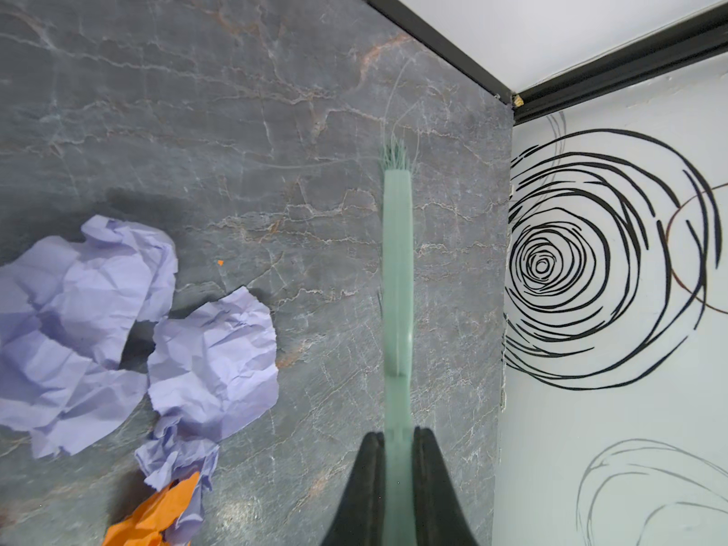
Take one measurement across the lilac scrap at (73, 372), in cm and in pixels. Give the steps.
Physical size ≈ 9.1 cm
Endpoints: (73, 243), (73, 453)
Apparent size = 453 − 243 = 210 px
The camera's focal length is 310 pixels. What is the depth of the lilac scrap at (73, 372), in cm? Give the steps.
Depth = focal length × physical size / apparent size = 310 × 9.1 / 210 = 13.4 cm
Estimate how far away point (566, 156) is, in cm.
41.2
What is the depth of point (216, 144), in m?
0.188
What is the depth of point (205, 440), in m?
0.181
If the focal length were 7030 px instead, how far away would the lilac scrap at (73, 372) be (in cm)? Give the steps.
Depth = focal length × physical size / apparent size = 7030 × 9.1 / 210 = 304.6 cm
